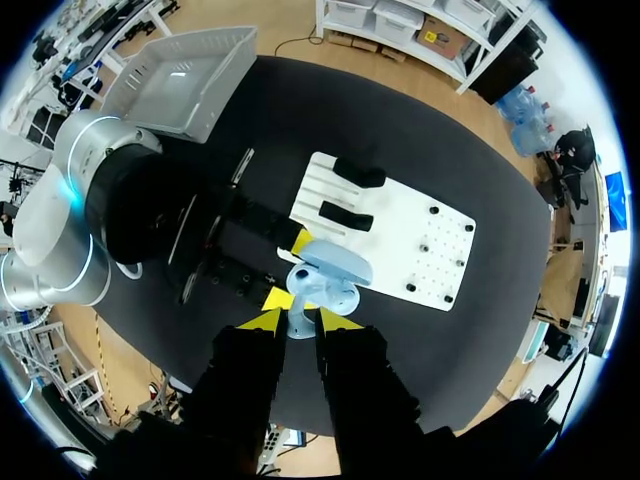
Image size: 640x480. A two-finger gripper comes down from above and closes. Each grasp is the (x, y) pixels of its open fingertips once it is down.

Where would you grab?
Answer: [[338, 232], [348, 203]]

